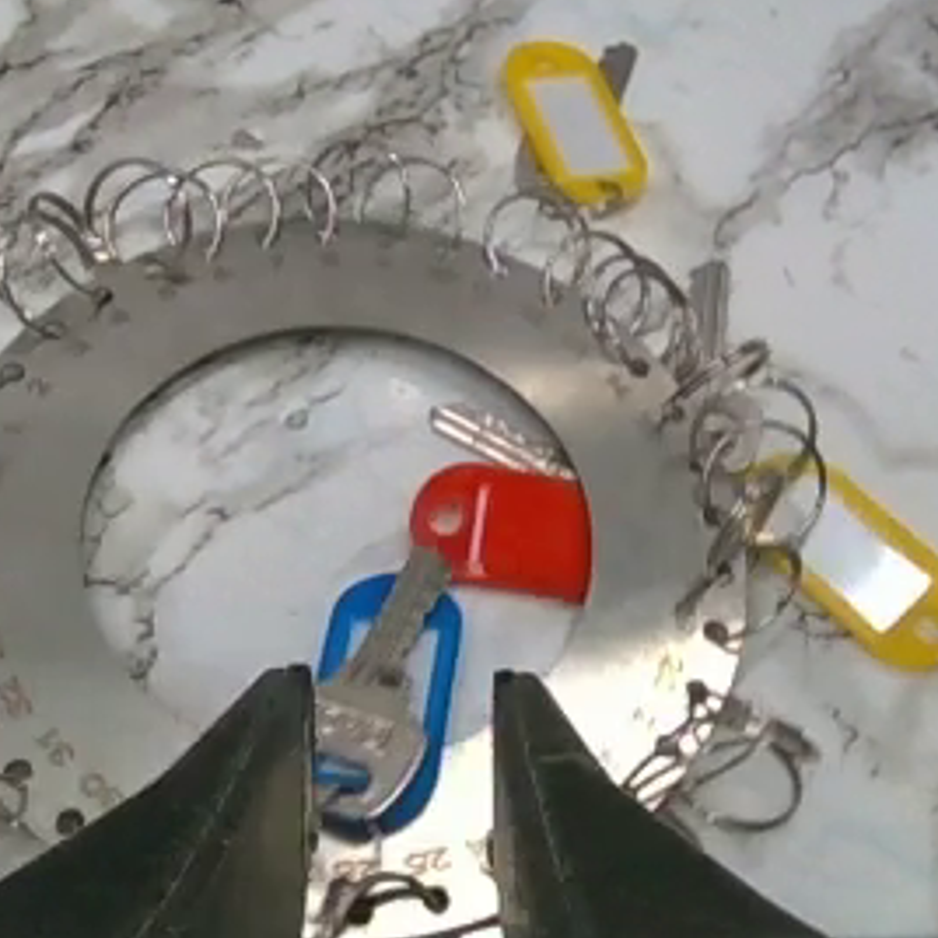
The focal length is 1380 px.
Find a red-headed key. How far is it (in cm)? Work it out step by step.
Position in the image: (509, 533)
Endpoints: (415, 513), (590, 545)
Size in the image = √((590 - 415)² + (545 - 513)²) = 178 px
Real size ≈ 3.1 cm
Depth = focal length · real size / size in the image = 1380 · 3.1 / 178 = 24.0 cm
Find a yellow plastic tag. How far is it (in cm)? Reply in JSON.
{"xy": [579, 134], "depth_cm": 29.2}
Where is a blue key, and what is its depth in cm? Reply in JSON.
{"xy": [362, 603], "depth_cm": 23.2}
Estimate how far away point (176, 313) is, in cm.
25.2
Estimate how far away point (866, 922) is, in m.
0.22
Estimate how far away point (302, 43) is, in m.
0.30
